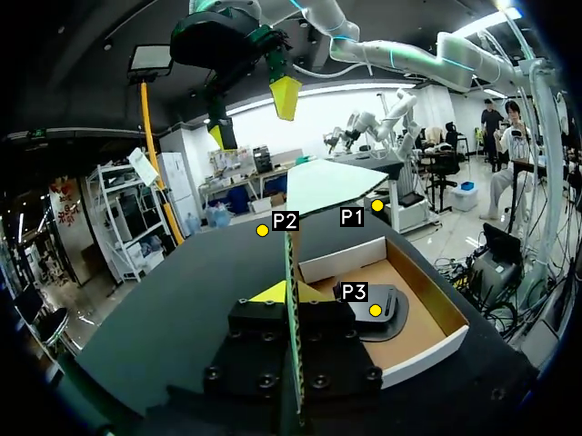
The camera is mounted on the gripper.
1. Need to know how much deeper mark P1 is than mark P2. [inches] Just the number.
55.3
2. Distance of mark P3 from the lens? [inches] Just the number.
6.4
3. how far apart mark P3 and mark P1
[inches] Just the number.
79.6
